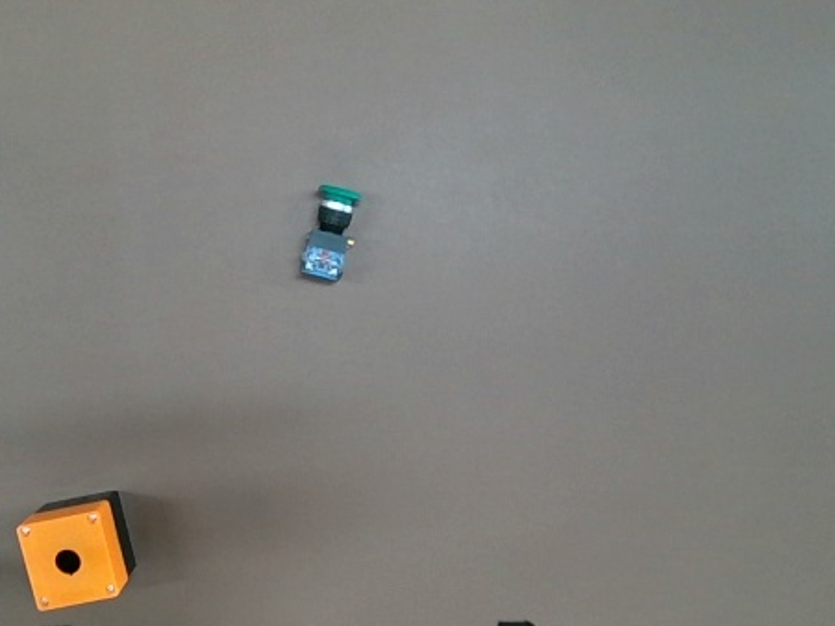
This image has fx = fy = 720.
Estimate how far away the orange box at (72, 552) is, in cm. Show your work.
Actual size ≈ 8.9 cm
Opposite edges: (25, 563), (129, 540)
Size in pixels = √((129 − 25)² + (563 − 540)²) = 107 px
Depth = focal length × actual size / size in pixels = 720 × 8.9 / 107 = 59.9 cm
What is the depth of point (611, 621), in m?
0.70
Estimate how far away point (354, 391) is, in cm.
65.9
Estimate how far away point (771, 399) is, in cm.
66.9
